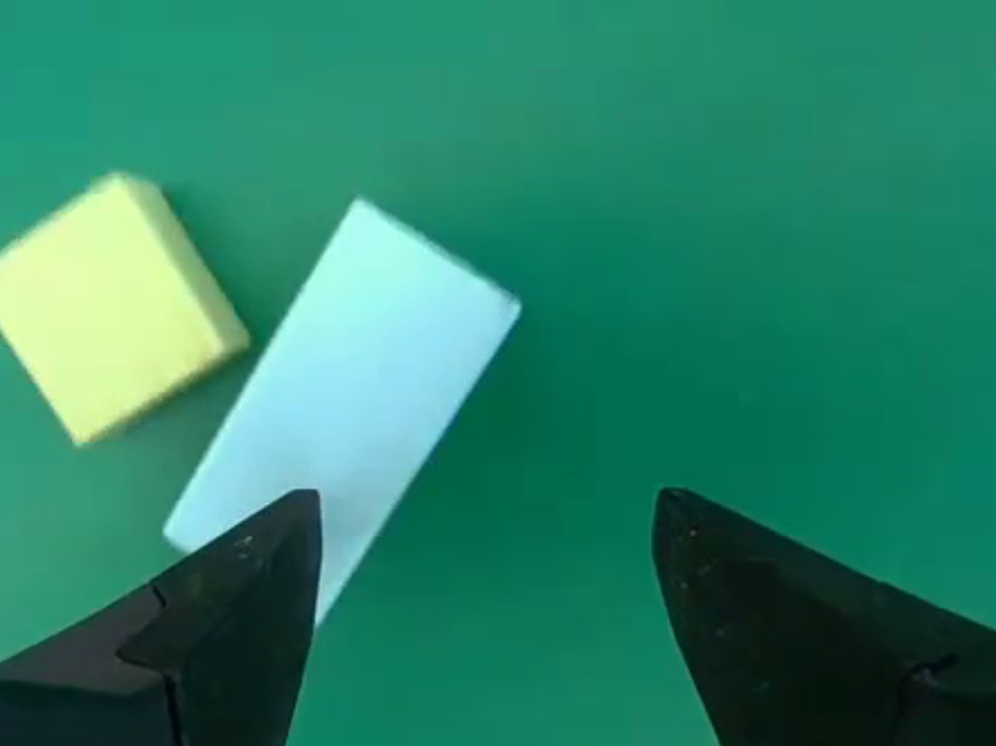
Q1. If the bar at (343, 402) is struck on the side facing toward the cube at (111, 307), which way does it get knocked from the camera's view, left or right?
A1. right

Q2. With image x growing to the right, if the target is the bar at (343, 402) and the gripper is at the cube at (111, 307), is the error (target x minus gripper x) negative or positive?
A2. positive

